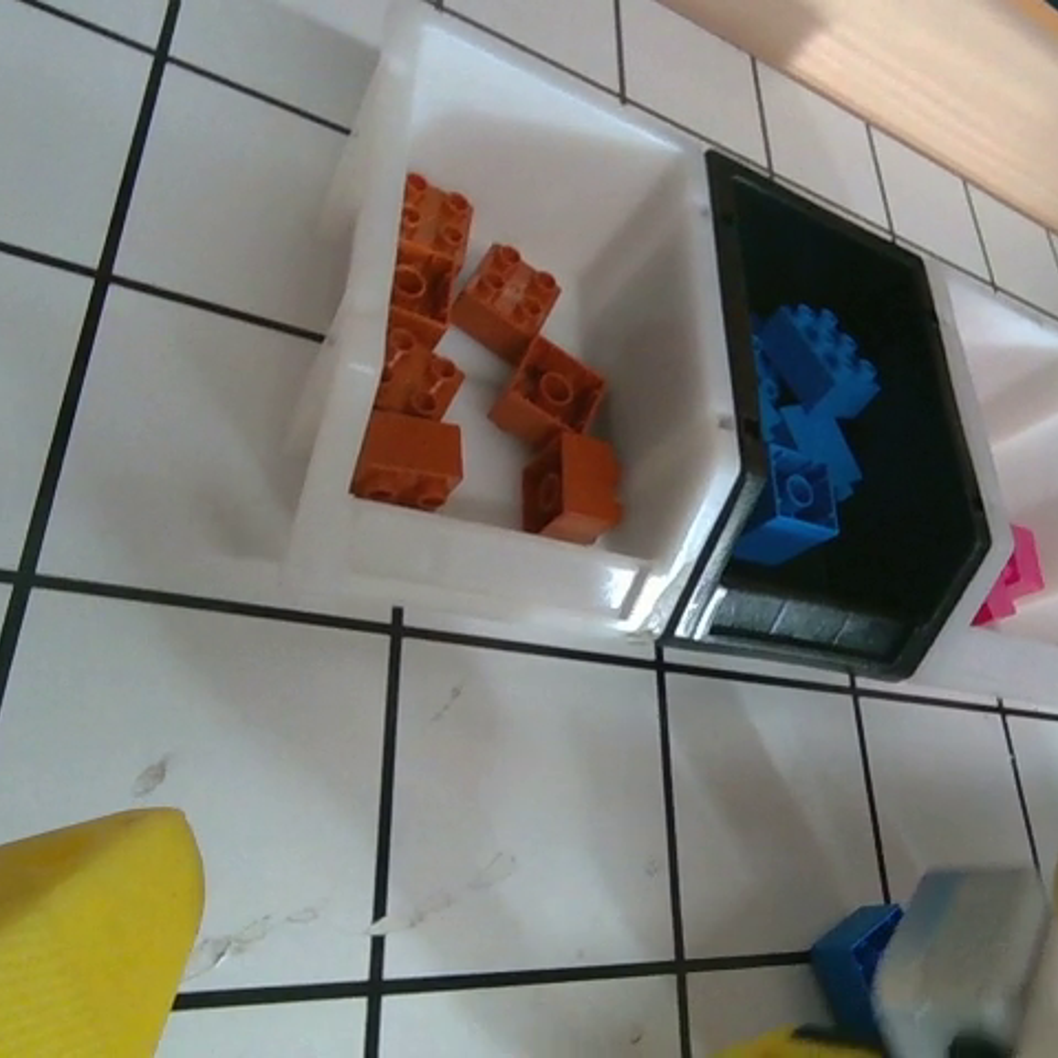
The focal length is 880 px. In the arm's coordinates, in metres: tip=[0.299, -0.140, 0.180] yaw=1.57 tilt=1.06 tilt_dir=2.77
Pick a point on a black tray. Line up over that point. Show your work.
Black tray: pixel (882, 263)
Spot straight below the gripper: (256, 933)
Offset right in the image ≈ 0.188 m
Offset up in the image ≈ 0.264 m
Image right, in the arm's axes = (cos(yaw), sin(yaw)) = (cos(1.57), sin(1.57)) = (0.001, 1.000)
Image up, in the arm's axes = (-sin(yaw), cos(yaw)) = (-1.000, 0.001)
Move = offset right × image right + offset up × image up = 0.188 × (0.001, 1.000) + 0.264 × (-1.000, 0.001) = (-0.264, 0.188) m
New position = tip + move = (0.299, -0.140) + (-0.264, 0.188) = (0.035, 0.048) m
Length of the move = √((-0.264)² + 0.188²) = 0.324 m
Already lined up (within 0.02 m)? 0.324 ≥ 0.02, so no
